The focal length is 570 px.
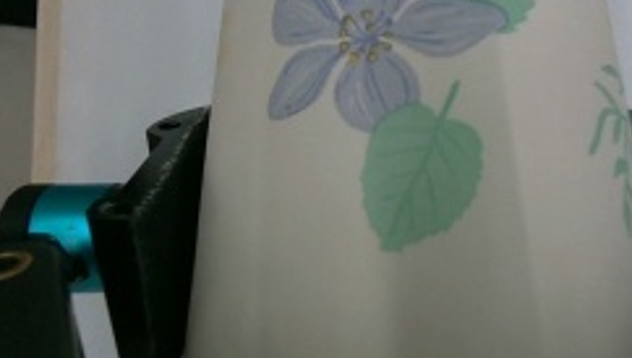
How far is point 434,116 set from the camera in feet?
0.186

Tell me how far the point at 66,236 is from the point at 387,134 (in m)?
0.040

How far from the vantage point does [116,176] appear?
21.7 centimetres

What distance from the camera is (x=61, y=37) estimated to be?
0.765 feet

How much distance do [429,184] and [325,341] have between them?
0.063ft

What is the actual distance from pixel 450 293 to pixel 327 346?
14mm

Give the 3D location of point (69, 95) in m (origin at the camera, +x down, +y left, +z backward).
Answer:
(-0.032, 0.095, -0.226)

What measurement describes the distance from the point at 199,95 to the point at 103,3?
0.190 feet

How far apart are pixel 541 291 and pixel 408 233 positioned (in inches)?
0.58

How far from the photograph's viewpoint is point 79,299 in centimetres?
20.7

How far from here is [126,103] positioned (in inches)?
8.83

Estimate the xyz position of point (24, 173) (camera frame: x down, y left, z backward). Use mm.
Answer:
(-3, 183, -372)

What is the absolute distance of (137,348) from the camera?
7.8 centimetres

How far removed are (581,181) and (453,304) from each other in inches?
0.74

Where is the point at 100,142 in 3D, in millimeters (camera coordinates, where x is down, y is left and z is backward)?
(-14, 81, -221)

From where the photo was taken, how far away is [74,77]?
228 millimetres

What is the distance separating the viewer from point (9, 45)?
0.412 meters

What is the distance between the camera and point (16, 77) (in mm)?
397
